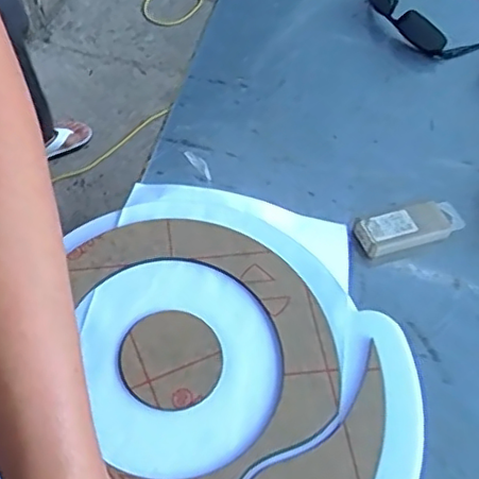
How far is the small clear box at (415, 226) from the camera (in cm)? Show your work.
Opposite edges: (358, 241), (458, 213)
Physical size: about 9.6 cm
Apparent size = sqrt((458 - 358)^2 + (241 - 213)^2) = 104 px
Focal length: about 630 px
Depth = focal length * physical size / apparent size = 630 * 9.6 / 104 = 58.2 cm
